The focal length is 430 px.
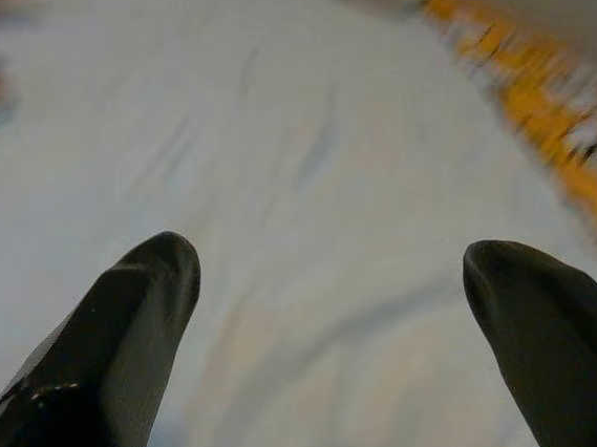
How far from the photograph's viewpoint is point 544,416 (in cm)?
7.6

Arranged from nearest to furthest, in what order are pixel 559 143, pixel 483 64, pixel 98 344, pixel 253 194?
pixel 98 344, pixel 253 194, pixel 559 143, pixel 483 64

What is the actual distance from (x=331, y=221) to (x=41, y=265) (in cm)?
16.5

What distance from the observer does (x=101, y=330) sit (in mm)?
62

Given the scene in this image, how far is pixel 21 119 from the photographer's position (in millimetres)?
255

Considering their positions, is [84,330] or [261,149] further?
[261,149]

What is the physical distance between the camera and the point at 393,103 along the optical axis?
1.551 feet

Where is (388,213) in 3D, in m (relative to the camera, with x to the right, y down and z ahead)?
(0.065, -0.007, 0.306)

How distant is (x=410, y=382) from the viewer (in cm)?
20.8

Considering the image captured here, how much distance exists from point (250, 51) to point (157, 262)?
16.67 inches

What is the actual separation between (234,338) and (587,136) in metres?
0.54

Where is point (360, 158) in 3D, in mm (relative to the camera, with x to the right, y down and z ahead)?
(52, -54, 353)

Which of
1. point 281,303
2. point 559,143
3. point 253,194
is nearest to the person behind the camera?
point 281,303

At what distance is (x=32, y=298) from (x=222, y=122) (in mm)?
193

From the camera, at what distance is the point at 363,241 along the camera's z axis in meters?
0.27

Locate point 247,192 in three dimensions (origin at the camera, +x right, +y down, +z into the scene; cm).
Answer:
(-3.4, -2.0, 27.5)

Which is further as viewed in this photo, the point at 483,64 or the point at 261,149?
the point at 483,64

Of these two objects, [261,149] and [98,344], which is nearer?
[98,344]

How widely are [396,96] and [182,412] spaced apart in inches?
16.73

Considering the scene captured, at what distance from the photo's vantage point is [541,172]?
43.7 centimetres

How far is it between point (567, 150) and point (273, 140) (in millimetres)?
370

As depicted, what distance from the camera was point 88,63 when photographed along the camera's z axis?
13.05 inches

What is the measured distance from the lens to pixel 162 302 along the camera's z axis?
0.08 metres
